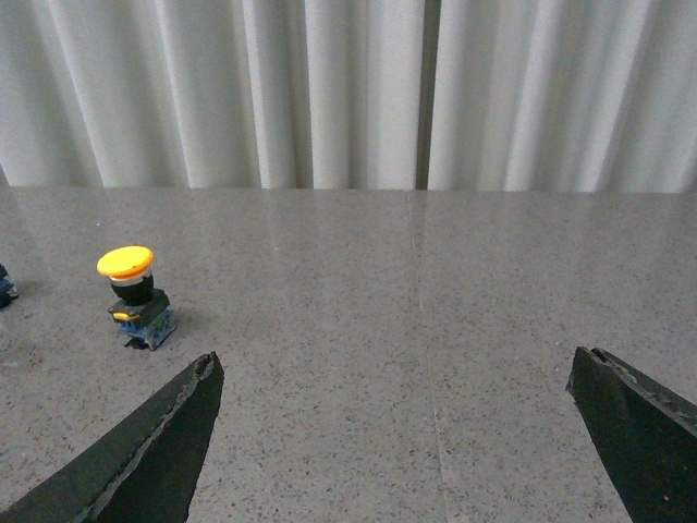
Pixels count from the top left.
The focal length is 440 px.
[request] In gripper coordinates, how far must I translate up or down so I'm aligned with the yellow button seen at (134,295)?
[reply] Down 0.110m
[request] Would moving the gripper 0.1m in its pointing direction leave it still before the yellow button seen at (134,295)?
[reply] Yes
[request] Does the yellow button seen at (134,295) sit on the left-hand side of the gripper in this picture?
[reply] Yes
